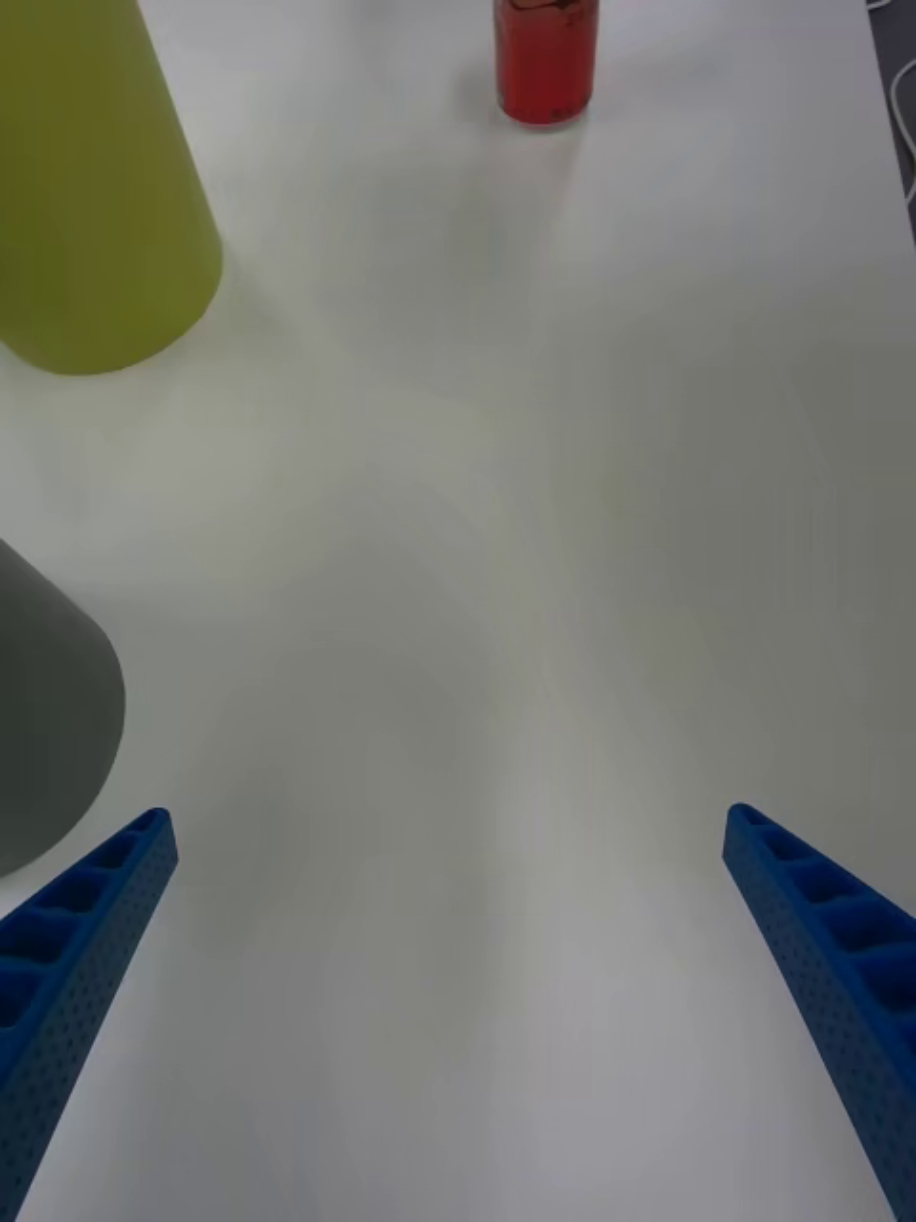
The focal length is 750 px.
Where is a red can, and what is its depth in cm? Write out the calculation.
Location: (542, 62)
Opposite edges: (497, 62), (594, 62)
Size in pixels = 594 - 497 = 97 px
Physical size ≈ 6.2 cm
Distance from the camera = focal length * physical size / size in pixels = 750 * 6.2 / 97 = 47.9 cm
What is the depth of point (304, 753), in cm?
37.2
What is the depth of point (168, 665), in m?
0.40
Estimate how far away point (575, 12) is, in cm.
43.1
